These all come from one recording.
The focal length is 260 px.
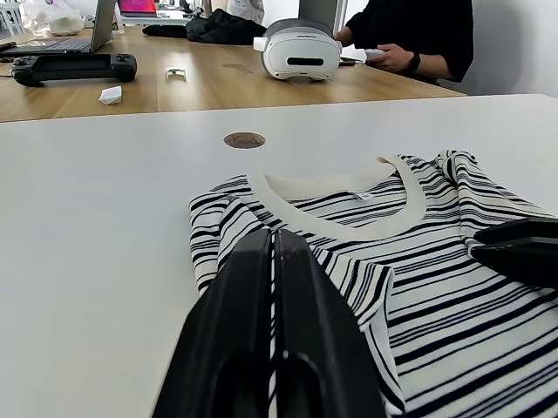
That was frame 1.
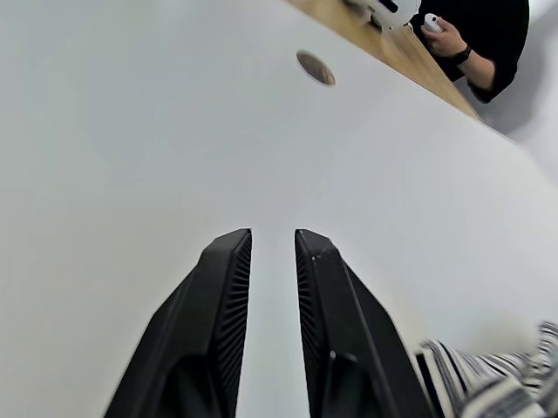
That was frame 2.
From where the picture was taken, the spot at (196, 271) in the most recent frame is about 68 millimetres away.
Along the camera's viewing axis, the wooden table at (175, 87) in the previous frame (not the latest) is 502 millimetres out.
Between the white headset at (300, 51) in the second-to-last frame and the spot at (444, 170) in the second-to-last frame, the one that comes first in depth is the spot at (444, 170) in the second-to-last frame.
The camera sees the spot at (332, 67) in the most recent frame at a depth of 322 millimetres.
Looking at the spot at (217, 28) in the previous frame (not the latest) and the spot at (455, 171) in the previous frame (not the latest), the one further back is the spot at (217, 28) in the previous frame (not the latest).
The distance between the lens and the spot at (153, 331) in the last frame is 59 millimetres.
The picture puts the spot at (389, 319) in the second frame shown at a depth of 61 millimetres.
